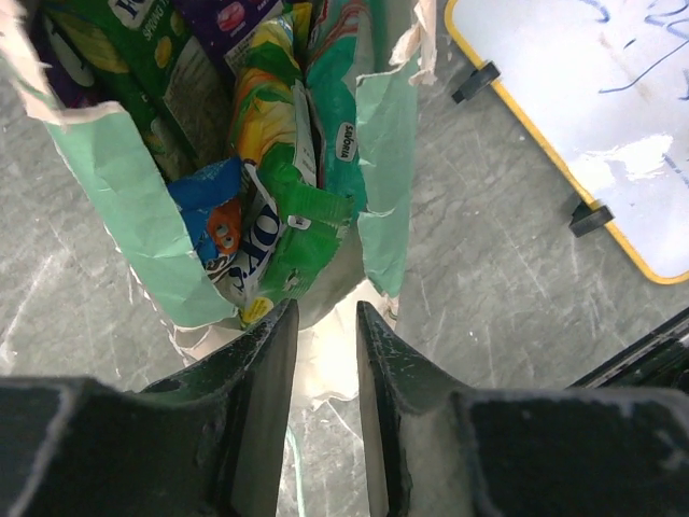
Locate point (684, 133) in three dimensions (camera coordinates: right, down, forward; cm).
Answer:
(25.6, -9.6, 31.3)

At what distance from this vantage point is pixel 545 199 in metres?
0.369

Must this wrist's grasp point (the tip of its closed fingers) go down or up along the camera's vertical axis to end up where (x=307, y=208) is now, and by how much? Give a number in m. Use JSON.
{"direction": "up", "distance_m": 0.041}

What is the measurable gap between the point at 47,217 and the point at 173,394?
32.7 cm

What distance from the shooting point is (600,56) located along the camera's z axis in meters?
0.311

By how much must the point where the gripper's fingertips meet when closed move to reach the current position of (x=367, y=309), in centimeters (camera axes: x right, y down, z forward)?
(0.6, -0.4, -1.7)

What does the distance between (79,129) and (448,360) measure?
31.9cm

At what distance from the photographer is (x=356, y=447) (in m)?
0.346

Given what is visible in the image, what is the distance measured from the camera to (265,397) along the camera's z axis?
90 mm

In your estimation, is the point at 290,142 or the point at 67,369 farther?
the point at 67,369

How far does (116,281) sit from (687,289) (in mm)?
497

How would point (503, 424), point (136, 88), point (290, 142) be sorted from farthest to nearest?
point (136, 88), point (290, 142), point (503, 424)

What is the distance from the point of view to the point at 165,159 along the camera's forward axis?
230 mm

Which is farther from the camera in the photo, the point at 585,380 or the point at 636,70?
the point at 585,380

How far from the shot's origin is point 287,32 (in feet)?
0.677

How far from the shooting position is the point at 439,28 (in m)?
0.360

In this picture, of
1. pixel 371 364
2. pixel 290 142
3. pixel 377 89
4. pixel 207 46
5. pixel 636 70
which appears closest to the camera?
pixel 371 364

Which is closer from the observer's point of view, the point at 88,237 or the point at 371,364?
the point at 371,364

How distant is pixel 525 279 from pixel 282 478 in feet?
0.866

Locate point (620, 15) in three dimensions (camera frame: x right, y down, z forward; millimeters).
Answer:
(199, -177, 300)

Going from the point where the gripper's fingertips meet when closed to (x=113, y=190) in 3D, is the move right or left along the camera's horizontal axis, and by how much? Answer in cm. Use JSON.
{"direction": "left", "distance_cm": 6.4}

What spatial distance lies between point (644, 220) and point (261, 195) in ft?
1.052

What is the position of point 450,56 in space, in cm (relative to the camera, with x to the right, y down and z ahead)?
(9.3, -17.7, 36.2)

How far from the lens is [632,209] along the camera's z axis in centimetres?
33.9

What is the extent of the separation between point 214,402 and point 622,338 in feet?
1.365

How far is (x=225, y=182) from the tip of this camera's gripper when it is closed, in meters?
0.077

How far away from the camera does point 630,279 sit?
377mm
